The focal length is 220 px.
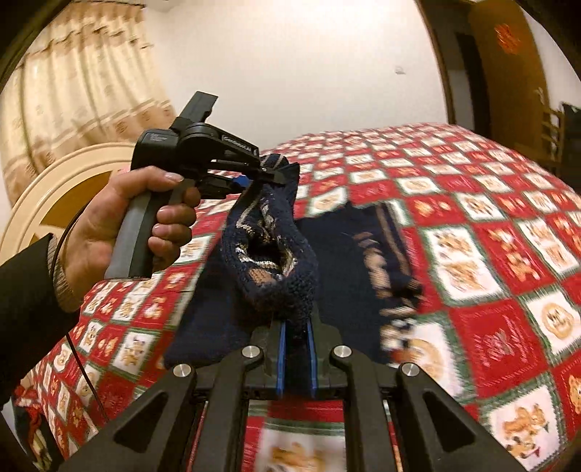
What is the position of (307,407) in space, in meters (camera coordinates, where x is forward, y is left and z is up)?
(0.149, -0.012, -0.128)

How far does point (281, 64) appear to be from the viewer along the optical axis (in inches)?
56.70

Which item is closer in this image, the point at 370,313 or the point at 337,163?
the point at 370,313

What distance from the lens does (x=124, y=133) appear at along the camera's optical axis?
1036 mm

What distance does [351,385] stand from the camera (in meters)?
0.06

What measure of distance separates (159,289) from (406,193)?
0.50 metres

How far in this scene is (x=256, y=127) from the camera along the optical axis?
5.857 ft

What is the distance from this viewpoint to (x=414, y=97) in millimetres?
1484

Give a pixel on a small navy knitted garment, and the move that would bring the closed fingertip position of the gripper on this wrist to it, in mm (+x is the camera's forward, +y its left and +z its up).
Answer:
(349, 261), offset (118, -63, 23)

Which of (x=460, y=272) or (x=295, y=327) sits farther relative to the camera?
(x=460, y=272)

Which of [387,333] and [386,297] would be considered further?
[386,297]

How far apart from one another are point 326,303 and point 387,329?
6.4cm

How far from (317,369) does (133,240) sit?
164mm

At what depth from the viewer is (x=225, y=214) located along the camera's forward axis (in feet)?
1.72

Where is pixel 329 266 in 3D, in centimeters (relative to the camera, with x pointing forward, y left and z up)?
(25.0, -4.2, -1.8)

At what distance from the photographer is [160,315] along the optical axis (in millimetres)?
298

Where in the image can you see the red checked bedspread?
(490,218)

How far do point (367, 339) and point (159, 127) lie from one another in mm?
1863

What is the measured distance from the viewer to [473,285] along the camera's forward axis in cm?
18.6
